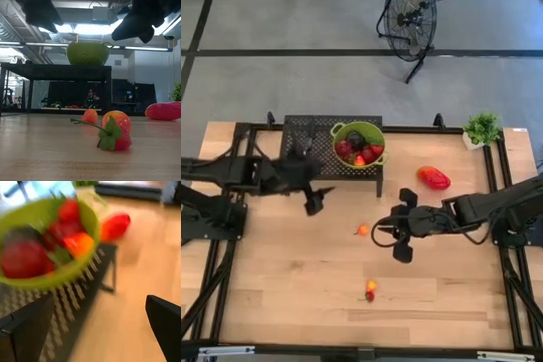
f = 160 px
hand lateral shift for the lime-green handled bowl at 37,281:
5.6 cm to the left
